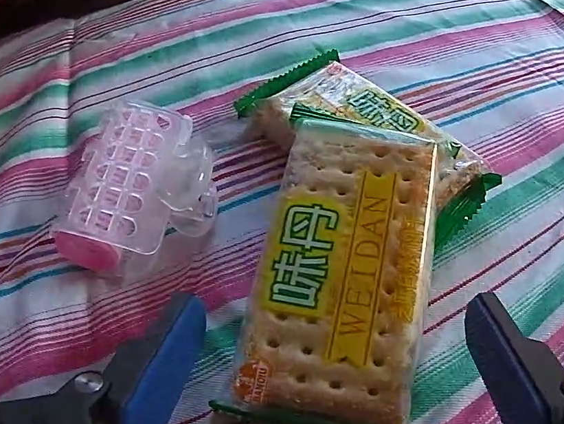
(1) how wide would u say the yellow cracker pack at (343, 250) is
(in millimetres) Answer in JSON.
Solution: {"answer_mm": 48}
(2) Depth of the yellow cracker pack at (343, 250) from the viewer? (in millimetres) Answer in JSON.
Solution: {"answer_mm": 118}
